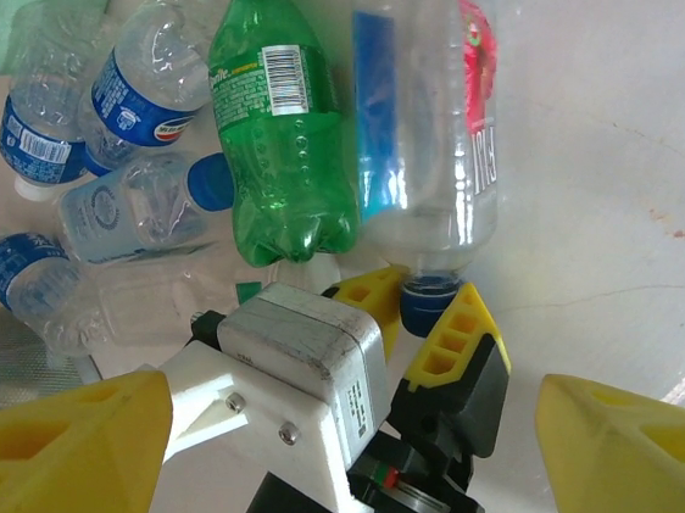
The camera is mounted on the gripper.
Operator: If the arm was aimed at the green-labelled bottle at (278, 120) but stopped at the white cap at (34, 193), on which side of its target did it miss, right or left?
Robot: left
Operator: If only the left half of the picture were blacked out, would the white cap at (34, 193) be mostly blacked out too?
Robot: yes
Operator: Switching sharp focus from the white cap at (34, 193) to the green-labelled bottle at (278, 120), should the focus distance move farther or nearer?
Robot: nearer
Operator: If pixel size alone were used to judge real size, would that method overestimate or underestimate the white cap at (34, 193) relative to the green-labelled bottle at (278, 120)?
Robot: underestimate
